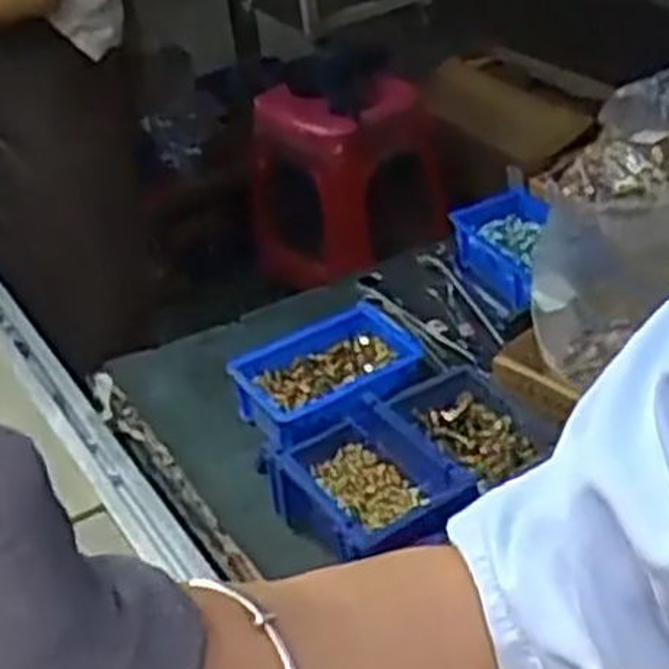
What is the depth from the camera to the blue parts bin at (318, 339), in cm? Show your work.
Edges: (240, 412), (412, 335)
True size across the view: about 16.4 cm
Size in pixels = sqrt((412 - 240)^2 + (412 - 335)^2) = 188 px
Focal length: about 1060 px
Depth = focal length * true size / size in pixels = 1060 * 16.4 / 188 = 92.5 cm
